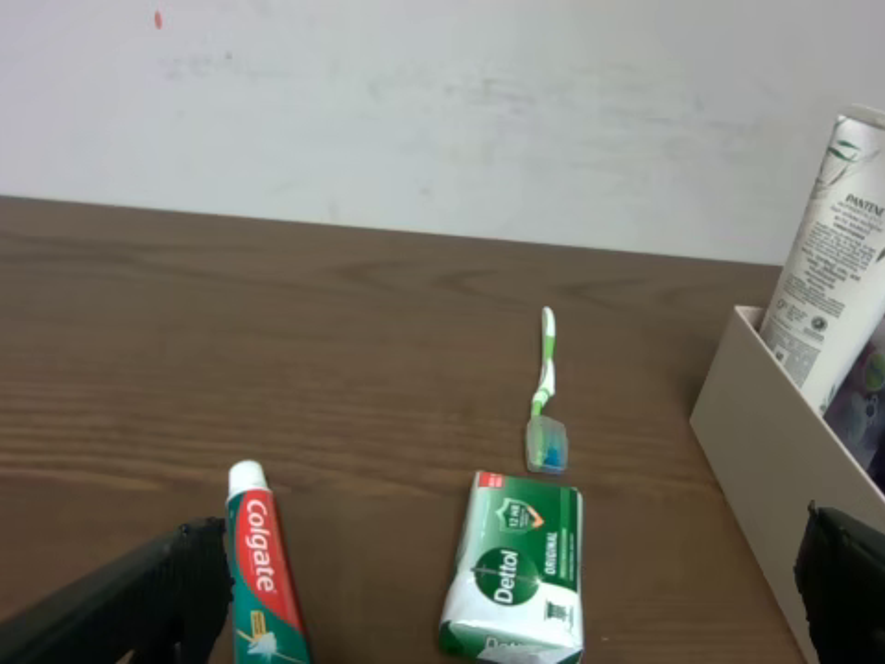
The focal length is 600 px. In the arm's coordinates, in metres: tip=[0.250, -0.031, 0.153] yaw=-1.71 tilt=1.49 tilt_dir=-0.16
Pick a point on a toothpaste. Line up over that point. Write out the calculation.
Toothpaste: pixel (266, 611)
Spot straight below the gripper: below the picture
Error right in the picture ≈ -0.068 m
Error up in the picture ≈ 0.079 m
Picture right, in the arm's axes = (cos(yaw), sin(yaw)) = (cos(-1.71), sin(-1.71)) = (-0.139, -0.990)
Picture up, in the arm's axes = (-sin(yaw), cos(yaw)) = (0.990, -0.139)
Move = error right × picture right + error up × picture up = -0.068 × (-0.139, -0.990) + 0.079 × (0.990, -0.139) = (0.088, 0.056) m
Target = tip + move = (0.250, -0.031) + (0.088, 0.056) = (0.338, 0.025) m
Length of the move = √(0.088² + 0.056²) = 0.104 m
Lined up before the move (within 0.02 m)? 0.104 ≥ 0.02, so no
